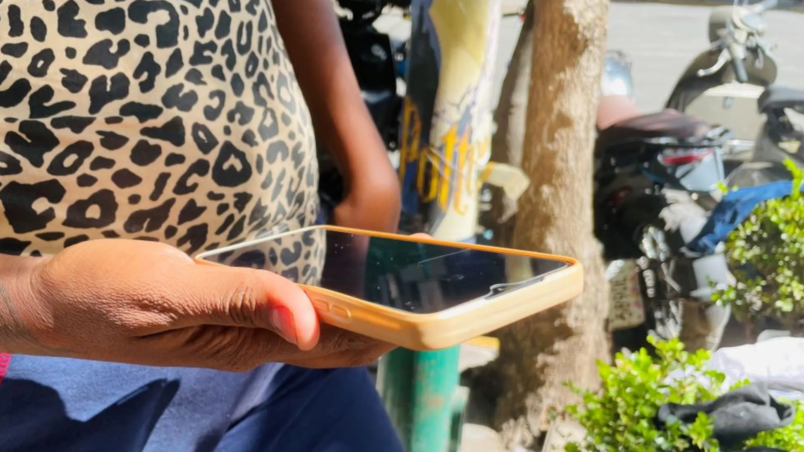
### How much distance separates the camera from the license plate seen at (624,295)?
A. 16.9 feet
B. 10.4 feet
B

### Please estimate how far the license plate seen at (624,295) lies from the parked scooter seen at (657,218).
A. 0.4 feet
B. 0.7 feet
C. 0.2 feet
B

